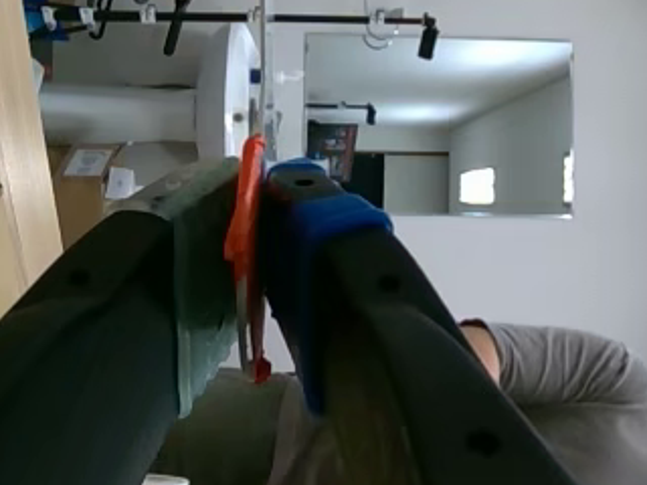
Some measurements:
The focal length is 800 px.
**Which is nearer to the camera, would you say: point [555, 366] or point [318, 87]?**
Point [555, 366] is in front.

**depth from camera for point [221, 71]
Roughly is fine.**
Estimated at 2.1 metres.

**what is distance of point [59, 51] to the camera
Roughly is fine.**
Point [59, 51] sits about 2.4 metres away.

**Please report the distance between the lens and point [623, 27]. Roughly is fine.**
I'd estimate 2.5 metres.

**Point [150, 140]: less than 1.7 metres from camera?**
No.

**Is point [128, 43] in excess of 2 metres from the lens?**
Yes.

